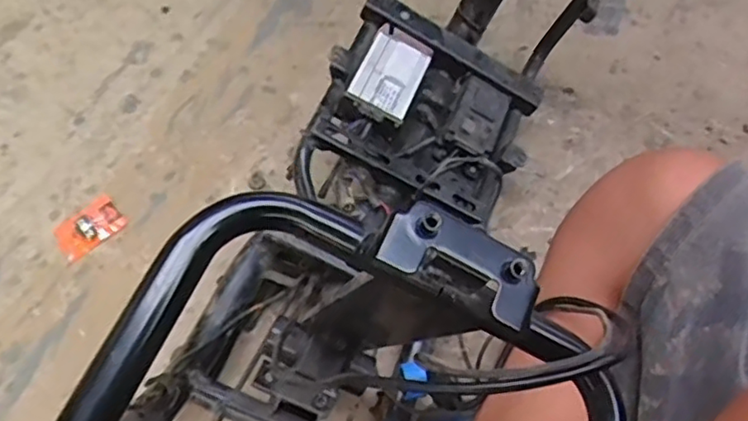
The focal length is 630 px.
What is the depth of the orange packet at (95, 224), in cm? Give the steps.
Edges: (59, 249), (118, 208)
Actual size ~ 8.4 cm
Size in the image = sqrt((118 - 59)**2 + (249 - 208)**2) = 72 px
Depth = focal length * actual size / size in the image = 630 * 8.4 / 72 = 73.5 cm
